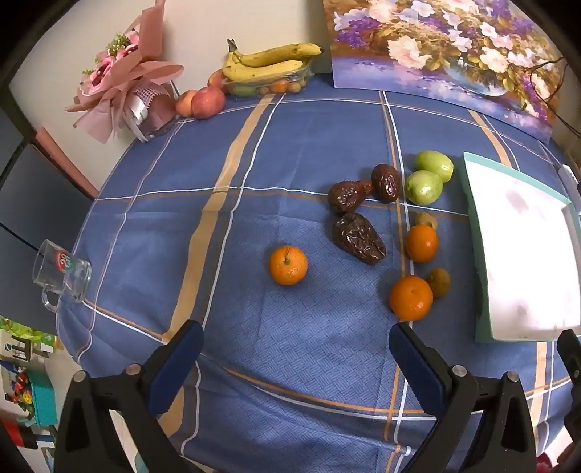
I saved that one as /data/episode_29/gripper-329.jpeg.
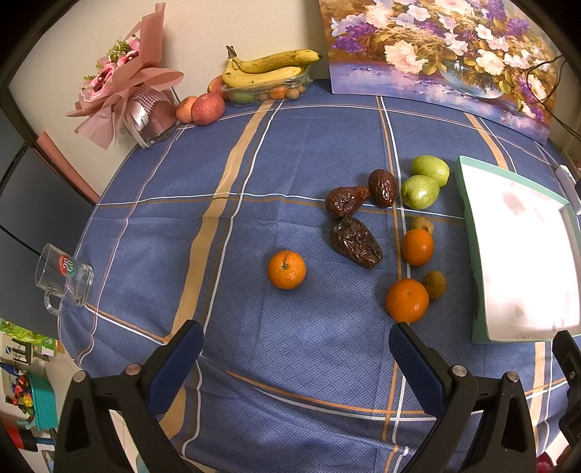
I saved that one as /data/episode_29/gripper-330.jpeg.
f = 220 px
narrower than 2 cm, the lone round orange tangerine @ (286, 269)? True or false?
false
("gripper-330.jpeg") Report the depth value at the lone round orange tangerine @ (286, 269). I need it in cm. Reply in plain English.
From the lens, the lone round orange tangerine @ (286, 269) is about 19.6 cm away.
